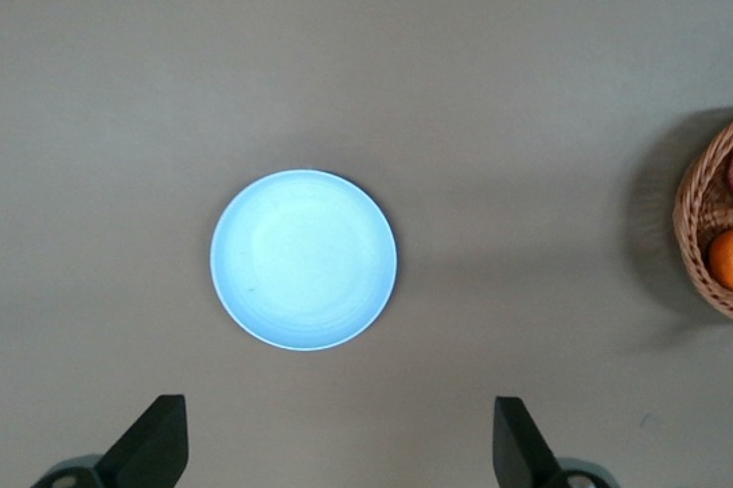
Input: How wide must the gripper open to fit around the blue plate located at x=304, y=258? Round it. Spell it out.
Output: Twenty centimetres.
Input: If I drew a straight line from the blue plate located at x=304, y=258 to the basket located at x=708, y=210, how long would it be? Round it. Spell it out.
Output: Forty-five centimetres.
